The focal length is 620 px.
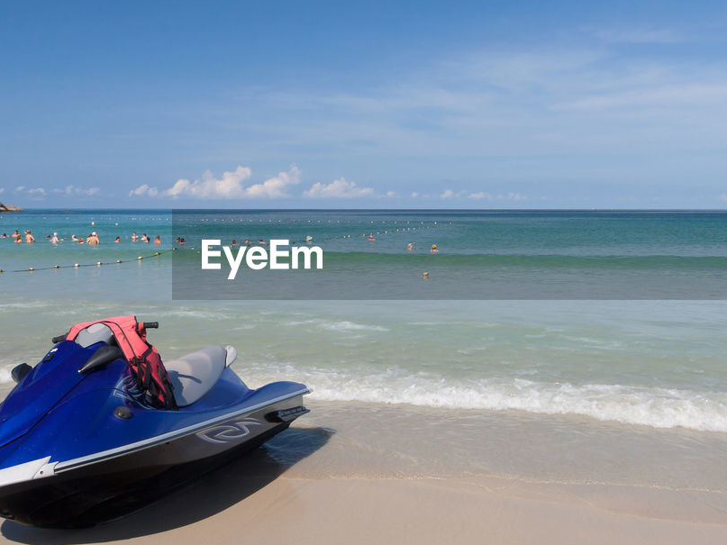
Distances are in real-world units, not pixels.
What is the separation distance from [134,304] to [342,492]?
12419 millimetres

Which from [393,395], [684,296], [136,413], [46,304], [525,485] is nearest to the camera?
[136,413]

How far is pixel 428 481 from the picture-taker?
529 centimetres

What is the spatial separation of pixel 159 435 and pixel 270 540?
106 centimetres

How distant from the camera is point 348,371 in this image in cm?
899

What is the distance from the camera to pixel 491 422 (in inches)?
272

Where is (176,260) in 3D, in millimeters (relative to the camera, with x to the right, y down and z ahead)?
(-10266, -634, 33665)

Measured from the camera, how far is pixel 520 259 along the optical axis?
1383 inches

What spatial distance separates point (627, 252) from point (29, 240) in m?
41.4

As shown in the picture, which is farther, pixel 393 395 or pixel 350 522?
pixel 393 395

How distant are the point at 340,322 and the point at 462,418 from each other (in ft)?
21.0

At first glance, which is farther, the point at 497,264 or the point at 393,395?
the point at 497,264

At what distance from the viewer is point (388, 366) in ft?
30.6

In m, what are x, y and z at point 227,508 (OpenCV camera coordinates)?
(-1.04, 1.80, 4.76)

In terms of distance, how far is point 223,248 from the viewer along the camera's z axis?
43653mm

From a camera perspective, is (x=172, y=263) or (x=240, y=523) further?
(x=172, y=263)

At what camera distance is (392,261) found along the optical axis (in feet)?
110

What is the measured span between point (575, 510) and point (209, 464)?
2807 millimetres

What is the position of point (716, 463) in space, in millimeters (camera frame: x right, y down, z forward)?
(3201, 1734, 5807)

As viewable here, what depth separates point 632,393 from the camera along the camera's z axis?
25.9ft

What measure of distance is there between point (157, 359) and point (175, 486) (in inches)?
37.0

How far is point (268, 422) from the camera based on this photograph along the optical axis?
5421 millimetres

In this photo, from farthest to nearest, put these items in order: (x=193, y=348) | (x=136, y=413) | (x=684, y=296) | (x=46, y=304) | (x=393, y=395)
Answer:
1. (x=684, y=296)
2. (x=46, y=304)
3. (x=193, y=348)
4. (x=393, y=395)
5. (x=136, y=413)
